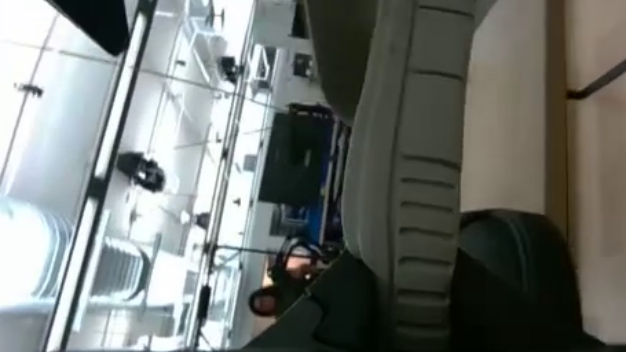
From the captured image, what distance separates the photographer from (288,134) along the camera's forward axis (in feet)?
10.604

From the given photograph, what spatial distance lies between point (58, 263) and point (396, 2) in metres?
3.319

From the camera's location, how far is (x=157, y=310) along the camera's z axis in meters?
4.579

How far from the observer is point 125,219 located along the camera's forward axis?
450.7cm

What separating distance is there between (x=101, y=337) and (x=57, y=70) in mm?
2225

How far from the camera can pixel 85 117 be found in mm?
3668

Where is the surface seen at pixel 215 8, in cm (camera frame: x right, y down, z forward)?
(-100.9, -175.3, 479.9)

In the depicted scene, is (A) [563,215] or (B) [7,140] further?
(B) [7,140]

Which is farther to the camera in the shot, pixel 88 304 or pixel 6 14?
pixel 88 304

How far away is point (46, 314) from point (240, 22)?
3205mm

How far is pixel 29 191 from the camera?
127.25 inches

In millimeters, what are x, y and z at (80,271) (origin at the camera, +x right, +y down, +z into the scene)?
(-1300, 540, 2633)

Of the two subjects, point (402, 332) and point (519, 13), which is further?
point (519, 13)

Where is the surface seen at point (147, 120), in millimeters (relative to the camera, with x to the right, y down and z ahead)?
(-1627, -554, 4615)

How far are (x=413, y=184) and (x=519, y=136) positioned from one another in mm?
207

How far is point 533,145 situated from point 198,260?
15.295ft

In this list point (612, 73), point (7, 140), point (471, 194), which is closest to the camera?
point (471, 194)

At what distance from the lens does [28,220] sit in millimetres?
2662

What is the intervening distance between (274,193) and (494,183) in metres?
2.938

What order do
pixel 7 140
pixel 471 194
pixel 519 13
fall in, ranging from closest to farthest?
1. pixel 519 13
2. pixel 471 194
3. pixel 7 140

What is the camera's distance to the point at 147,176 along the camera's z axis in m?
4.686

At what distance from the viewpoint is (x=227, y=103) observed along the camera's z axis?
4.818 meters

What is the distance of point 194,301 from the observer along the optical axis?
4.593 metres
